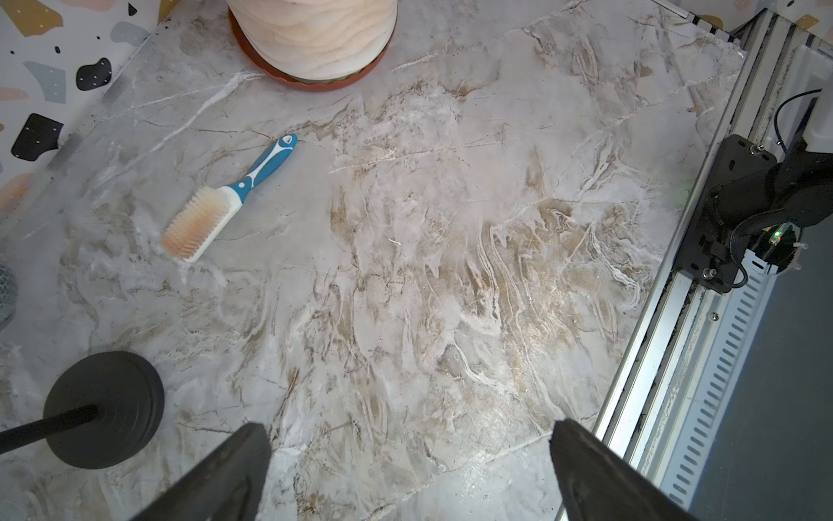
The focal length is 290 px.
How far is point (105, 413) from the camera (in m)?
0.305
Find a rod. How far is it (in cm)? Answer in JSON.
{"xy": [70, 420], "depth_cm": 28.0}
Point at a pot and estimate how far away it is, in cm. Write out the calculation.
Pixel: (316, 36)
Edges: (248, 40), (388, 40)
Size in the image = 388 - 248 = 140 px
Real size: about 16.7 cm
Depth = focal length * real size / size in the image = 290 * 16.7 / 140 = 34.6 cm
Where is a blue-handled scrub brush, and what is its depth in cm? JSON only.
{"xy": [216, 212], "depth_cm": 32.9}
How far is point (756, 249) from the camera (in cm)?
38.4
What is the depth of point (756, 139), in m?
0.407
